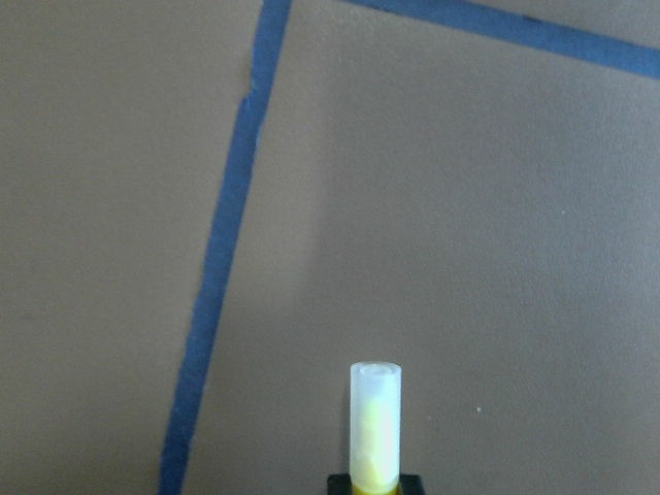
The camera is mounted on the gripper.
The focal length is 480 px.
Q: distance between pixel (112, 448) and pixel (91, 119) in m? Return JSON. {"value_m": 0.120}
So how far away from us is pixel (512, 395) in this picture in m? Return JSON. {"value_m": 0.174}
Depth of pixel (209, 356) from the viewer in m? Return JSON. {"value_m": 0.173}
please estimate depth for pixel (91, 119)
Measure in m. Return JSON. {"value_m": 0.171}
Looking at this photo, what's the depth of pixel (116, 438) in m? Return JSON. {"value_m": 0.174}
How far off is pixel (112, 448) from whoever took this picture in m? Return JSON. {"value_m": 0.174}
